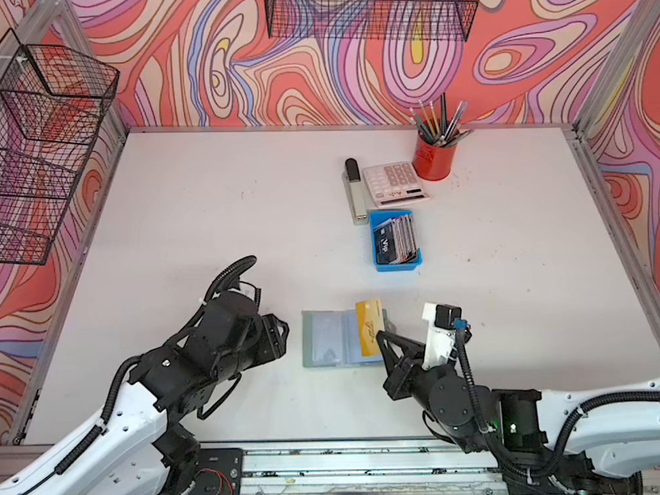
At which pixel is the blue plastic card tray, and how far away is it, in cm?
(377, 217), 103.0 cm
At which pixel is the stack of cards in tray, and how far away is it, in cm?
(396, 244), 97.3 cm
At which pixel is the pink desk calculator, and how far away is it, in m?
(394, 184), 1.104 m
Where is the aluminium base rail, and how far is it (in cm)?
(293, 484), 74.1 cm
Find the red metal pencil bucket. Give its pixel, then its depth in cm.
(434, 162), 110.7 cm
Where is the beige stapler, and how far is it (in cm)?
(353, 172), 108.3 cm
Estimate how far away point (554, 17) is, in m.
1.064
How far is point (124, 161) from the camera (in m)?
1.199
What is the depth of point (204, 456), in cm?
75.6
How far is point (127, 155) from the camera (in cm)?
120.4
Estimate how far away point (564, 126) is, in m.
1.285
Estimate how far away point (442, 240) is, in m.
1.037
